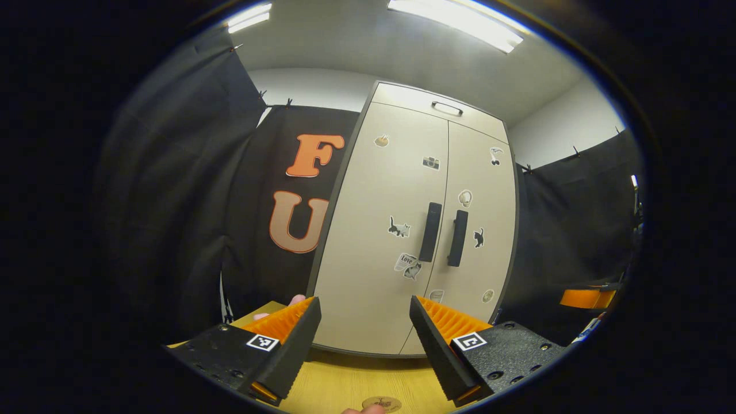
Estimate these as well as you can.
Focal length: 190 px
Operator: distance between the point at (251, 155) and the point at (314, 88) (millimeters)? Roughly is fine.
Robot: 795
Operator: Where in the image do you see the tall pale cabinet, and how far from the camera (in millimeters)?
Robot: (397, 190), 412 millimetres
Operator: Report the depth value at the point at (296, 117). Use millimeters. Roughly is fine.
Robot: 967
